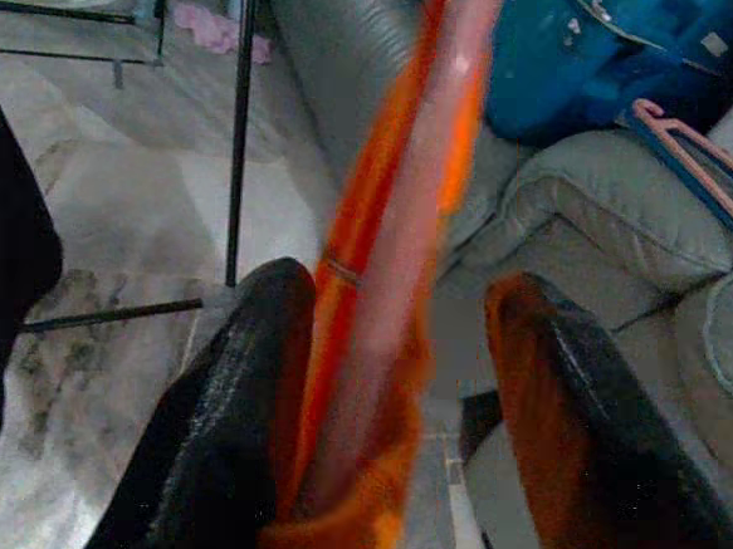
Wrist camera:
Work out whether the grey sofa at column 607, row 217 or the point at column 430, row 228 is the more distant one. the grey sofa at column 607, row 217
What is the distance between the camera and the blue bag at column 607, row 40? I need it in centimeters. 61.2 cm
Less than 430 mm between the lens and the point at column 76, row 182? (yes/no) no
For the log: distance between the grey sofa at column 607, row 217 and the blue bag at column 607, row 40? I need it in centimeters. 21.7 cm
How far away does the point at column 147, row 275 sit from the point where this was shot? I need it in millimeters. 876 mm
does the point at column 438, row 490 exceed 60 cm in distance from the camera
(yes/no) yes
